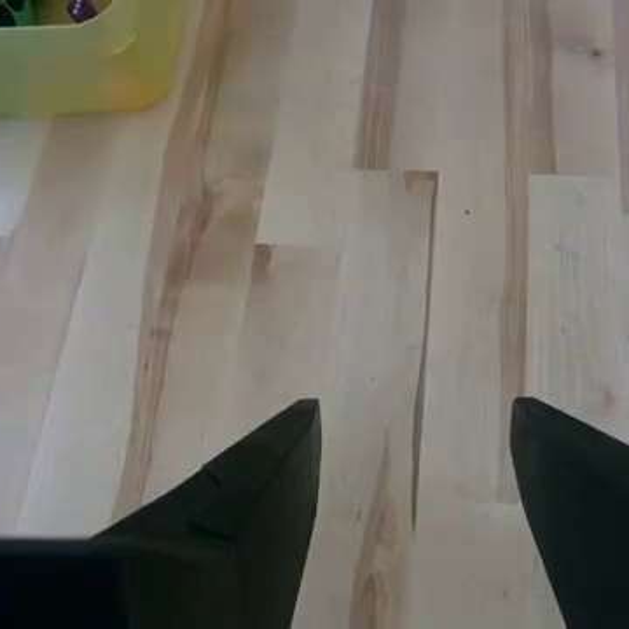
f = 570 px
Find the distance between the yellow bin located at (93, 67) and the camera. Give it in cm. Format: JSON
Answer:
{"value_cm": 27.5}
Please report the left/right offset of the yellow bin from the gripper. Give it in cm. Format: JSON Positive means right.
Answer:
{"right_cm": -14.6}
